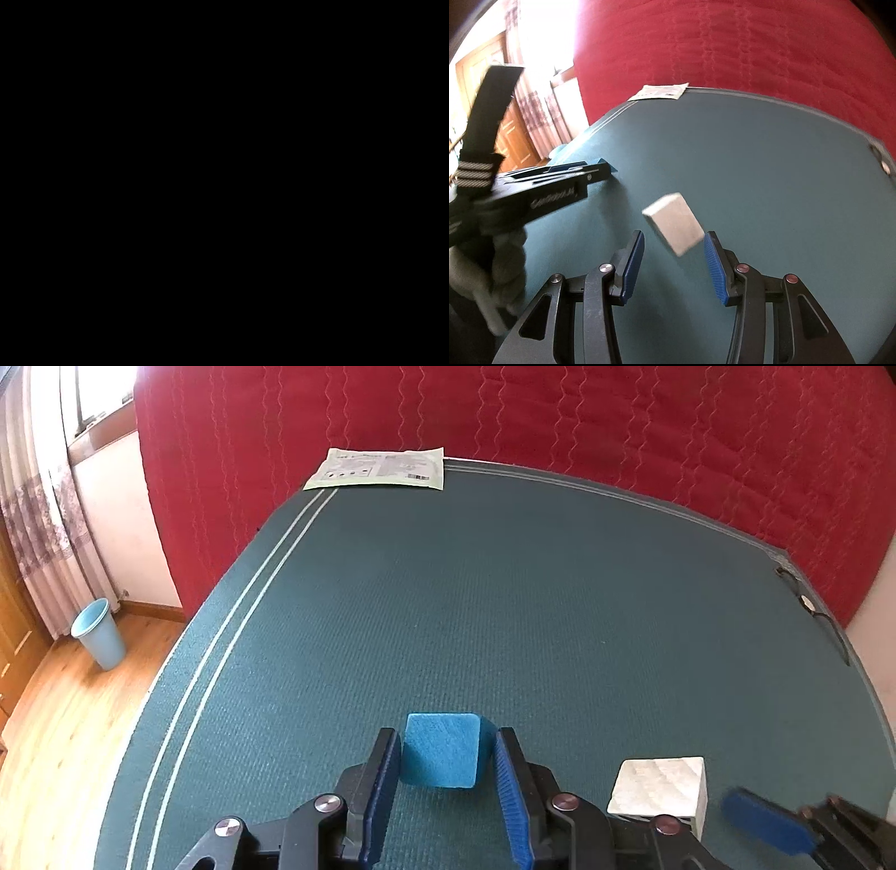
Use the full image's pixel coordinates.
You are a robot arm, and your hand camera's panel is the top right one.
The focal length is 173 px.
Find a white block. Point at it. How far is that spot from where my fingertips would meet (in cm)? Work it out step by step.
Where the fingertips would meet: at (674, 236), depth ≈ 12.9 cm
White block: at (673, 222), depth ≈ 13.1 cm
Forward = object depth - fingertip depth = 13.1 - 12.9 = 0.2 cm
Right of the fingertips ≈ 0.0 cm
Down from the fingertips ≈ -1.1 cm
Distance = sqrt(forward^2 + right^2 + down^2) = sqrt(0.2^2 + 0.0^2 + (-1.1)^2) = 1.1 cm
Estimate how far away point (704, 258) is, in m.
0.126
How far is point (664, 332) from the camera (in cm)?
9.0
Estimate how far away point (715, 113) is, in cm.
28.6
